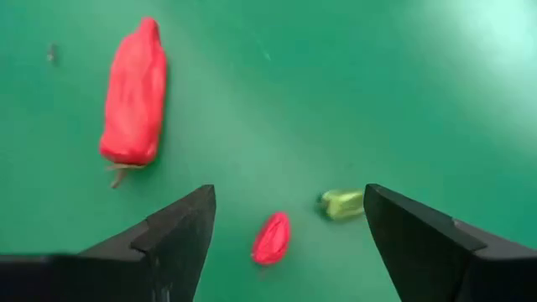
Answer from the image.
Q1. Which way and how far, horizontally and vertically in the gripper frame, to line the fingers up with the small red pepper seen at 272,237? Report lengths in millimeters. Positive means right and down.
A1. [-7, 81]

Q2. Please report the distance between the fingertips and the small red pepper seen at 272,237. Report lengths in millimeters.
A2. 112

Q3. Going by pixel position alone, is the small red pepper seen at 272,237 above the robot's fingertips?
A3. no

